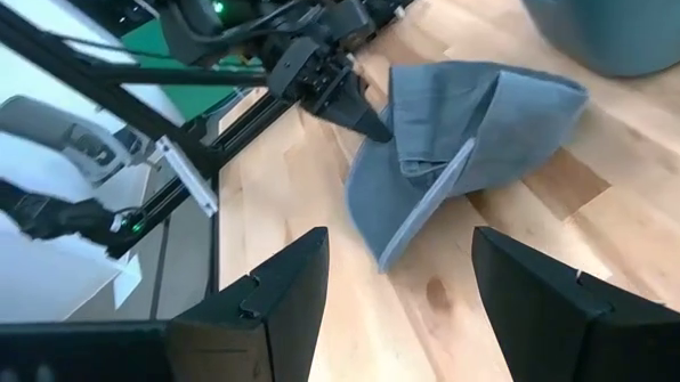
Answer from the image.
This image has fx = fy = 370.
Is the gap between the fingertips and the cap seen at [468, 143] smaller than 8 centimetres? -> No
